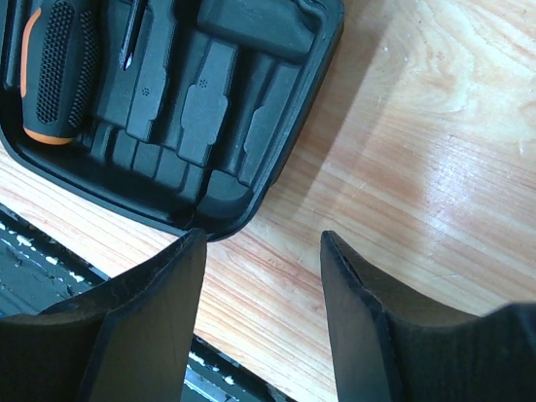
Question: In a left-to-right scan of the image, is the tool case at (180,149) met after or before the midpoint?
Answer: Before.

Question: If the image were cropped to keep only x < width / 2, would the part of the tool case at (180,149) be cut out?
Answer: No.

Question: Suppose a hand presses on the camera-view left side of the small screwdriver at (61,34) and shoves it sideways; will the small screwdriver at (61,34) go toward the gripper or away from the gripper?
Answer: Toward the gripper.

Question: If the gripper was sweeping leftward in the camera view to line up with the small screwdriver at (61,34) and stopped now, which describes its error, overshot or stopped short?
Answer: Stopped short.

